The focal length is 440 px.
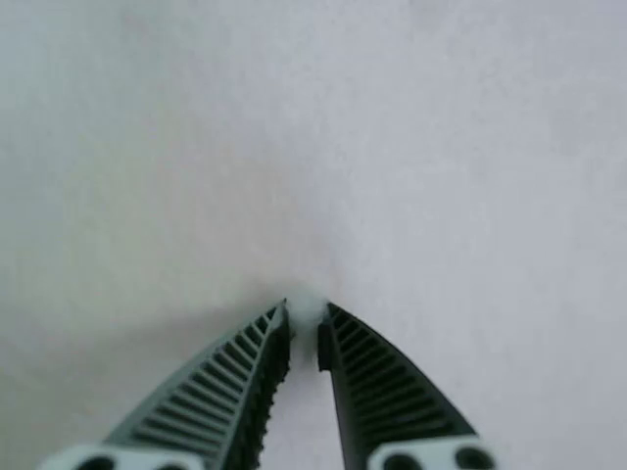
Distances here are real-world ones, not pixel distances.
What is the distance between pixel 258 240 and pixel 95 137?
6.0 centimetres

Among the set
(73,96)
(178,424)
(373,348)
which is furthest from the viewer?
(73,96)

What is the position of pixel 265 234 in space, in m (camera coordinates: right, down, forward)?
(-0.016, 0.000, 0.145)

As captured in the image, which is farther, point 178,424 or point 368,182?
point 368,182

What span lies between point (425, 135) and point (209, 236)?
0.261 feet

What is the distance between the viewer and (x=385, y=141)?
14.8cm

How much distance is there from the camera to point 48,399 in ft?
0.465

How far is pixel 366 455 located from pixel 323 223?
78 mm

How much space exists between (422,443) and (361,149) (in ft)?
0.311

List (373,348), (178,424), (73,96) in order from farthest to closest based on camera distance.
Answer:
(73,96) > (373,348) > (178,424)

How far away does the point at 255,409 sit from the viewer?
0.318ft

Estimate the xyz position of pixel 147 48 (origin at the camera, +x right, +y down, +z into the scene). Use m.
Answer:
(-0.052, -0.058, 0.138)

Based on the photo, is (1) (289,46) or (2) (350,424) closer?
(2) (350,424)

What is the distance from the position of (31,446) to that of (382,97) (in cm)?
16.1

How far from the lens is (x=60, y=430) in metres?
0.142

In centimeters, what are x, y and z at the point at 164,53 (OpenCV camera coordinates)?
(-4.7, -5.7, 13.9)

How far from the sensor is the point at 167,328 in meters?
0.143

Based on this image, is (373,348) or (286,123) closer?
(373,348)

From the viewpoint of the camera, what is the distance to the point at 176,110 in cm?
14.0

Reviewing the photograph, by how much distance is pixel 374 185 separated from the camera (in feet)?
0.486

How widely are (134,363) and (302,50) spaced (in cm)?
11.5

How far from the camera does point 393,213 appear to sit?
150 mm

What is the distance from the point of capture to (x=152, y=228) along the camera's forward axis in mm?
141
